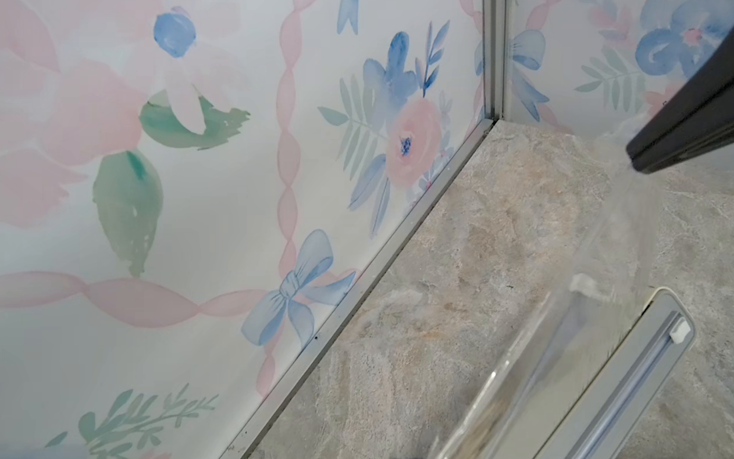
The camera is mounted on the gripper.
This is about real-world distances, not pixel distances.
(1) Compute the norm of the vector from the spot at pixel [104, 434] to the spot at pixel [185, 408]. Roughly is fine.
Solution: about 7 cm
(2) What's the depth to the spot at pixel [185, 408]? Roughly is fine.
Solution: about 39 cm
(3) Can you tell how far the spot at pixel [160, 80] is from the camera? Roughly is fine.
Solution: about 30 cm
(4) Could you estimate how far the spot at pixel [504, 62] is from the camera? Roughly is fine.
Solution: about 67 cm
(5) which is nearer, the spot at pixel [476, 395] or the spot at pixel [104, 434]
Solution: the spot at pixel [104, 434]
